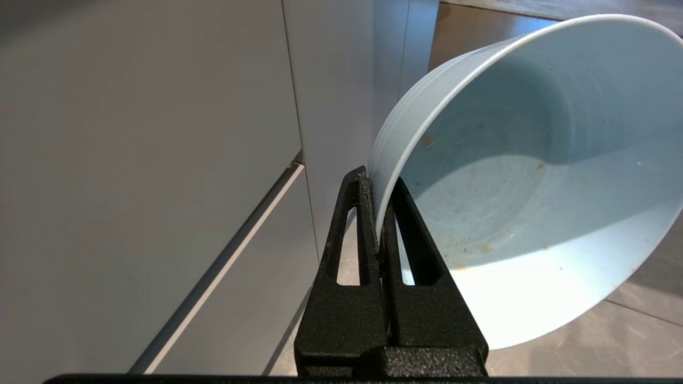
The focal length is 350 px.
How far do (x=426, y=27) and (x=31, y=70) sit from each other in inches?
37.75

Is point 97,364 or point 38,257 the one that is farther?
point 97,364

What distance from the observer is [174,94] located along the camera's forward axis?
0.261m

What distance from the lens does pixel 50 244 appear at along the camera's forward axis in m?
0.209

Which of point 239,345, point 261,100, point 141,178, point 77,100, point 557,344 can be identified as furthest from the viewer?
point 557,344

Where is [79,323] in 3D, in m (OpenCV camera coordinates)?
(-0.188, 0.089, 0.241)

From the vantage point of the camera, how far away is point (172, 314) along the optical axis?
330 mm

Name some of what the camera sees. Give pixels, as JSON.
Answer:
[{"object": "dish", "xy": [533, 181]}]

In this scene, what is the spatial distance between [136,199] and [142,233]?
1.23 inches

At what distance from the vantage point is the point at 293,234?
21.59 inches

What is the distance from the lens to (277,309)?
57.4cm

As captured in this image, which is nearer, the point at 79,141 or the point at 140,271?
the point at 79,141

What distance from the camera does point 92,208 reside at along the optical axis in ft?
0.745

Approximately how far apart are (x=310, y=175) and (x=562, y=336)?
66.1 cm

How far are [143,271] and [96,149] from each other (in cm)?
11.3

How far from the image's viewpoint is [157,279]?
301mm

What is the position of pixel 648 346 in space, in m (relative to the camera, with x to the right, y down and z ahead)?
(0.656, 0.318, 0.735)

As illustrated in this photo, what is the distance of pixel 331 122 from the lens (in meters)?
0.561
